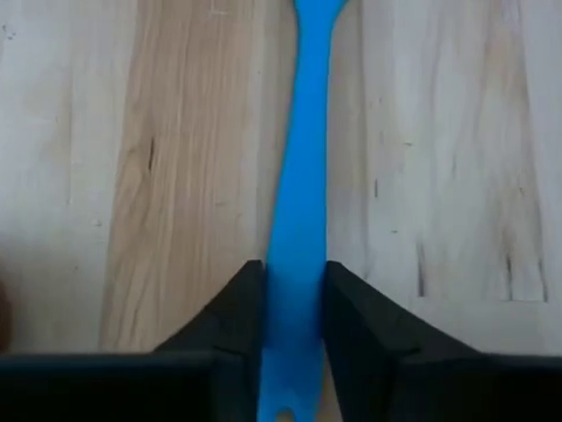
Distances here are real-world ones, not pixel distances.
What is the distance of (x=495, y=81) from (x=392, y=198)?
54 mm

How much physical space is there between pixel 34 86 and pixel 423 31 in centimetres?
13.0

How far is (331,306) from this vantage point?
88 millimetres

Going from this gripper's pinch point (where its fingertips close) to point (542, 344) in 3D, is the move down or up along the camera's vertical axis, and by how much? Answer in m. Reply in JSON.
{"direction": "down", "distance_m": 0.019}

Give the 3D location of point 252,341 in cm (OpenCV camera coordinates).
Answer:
(-0.5, 2.3, 6.8)

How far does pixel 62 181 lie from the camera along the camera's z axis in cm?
11.3

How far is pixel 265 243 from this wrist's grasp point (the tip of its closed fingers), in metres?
0.01

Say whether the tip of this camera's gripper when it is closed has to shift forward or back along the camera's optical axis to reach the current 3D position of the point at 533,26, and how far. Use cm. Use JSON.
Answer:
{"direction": "forward", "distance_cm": 2.5}

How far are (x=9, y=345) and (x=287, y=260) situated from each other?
8.3cm

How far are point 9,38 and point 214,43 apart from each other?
0.07m

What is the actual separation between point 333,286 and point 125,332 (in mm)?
62

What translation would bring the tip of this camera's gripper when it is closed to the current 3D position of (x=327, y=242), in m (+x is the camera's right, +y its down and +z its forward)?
(0.010, -0.010, 0.005)

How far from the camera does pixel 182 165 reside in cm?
11.6

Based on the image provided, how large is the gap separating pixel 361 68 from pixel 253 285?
83 millimetres

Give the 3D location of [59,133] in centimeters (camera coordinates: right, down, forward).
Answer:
(-7.0, -2.5, 11.5)

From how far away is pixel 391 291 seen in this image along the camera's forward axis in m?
0.11

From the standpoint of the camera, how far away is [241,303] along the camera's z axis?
0.07 metres

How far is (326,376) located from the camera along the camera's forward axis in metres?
0.11

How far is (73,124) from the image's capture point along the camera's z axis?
116mm

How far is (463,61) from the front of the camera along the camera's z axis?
130 mm

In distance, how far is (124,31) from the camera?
0.12m

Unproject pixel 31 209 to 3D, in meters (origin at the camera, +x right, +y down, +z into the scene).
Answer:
(-0.076, -0.001, 0.110)
